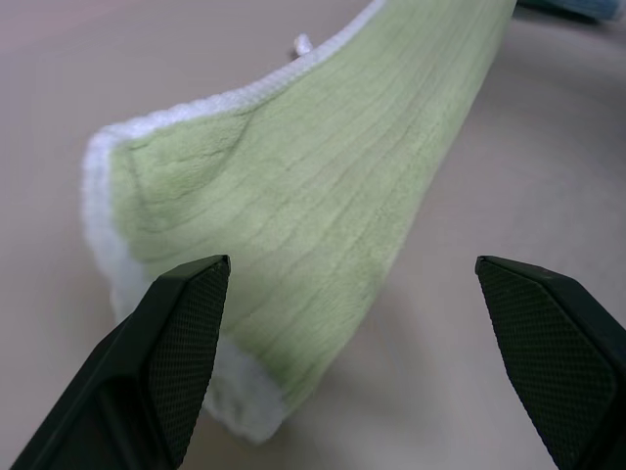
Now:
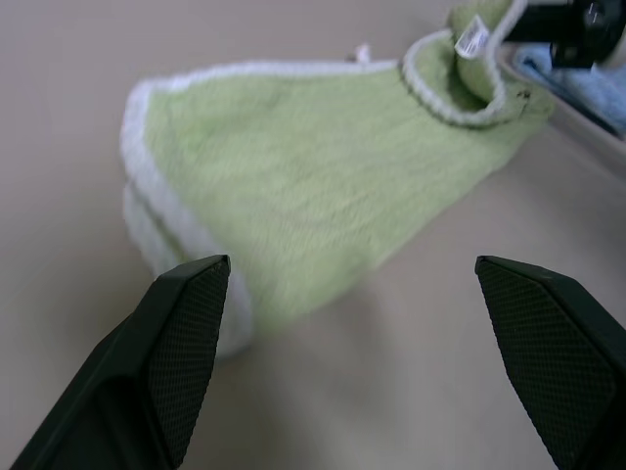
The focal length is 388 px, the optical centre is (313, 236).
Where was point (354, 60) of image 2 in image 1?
[296, 54]
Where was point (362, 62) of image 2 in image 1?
[306, 53]
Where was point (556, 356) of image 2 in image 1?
on the gripper
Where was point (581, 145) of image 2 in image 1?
[558, 47]
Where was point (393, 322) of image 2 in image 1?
[421, 319]
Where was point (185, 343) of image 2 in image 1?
on the gripper
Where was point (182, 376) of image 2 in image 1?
on the gripper
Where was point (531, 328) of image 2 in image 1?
on the gripper
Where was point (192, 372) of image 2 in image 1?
on the gripper
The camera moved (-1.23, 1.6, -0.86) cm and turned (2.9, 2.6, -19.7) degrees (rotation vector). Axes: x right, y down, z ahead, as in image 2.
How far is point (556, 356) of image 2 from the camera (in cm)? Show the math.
In image 1: it moves with the camera, so can't triangulate
Estimated depth ≈ 7.1 cm
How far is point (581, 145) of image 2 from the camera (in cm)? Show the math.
In image 1: (558, 47)
Lens distortion: small
Corrected for the turn = (558, 47) rotated by (-2.9, -2.6, 19.7) degrees = (574, 161)
Parallax in y = 161 - 145 = 16 px
Pixels from centre = 161 - 236 = -75 px
Depth = (focal length · move down - pixels from centre · move ahead) / parallax = (388 · 1.6 - (-75) · (-0.86)) / 16 = (620.8 - 64.5) / 16 = 556.3 / 16 = 34.8 cm
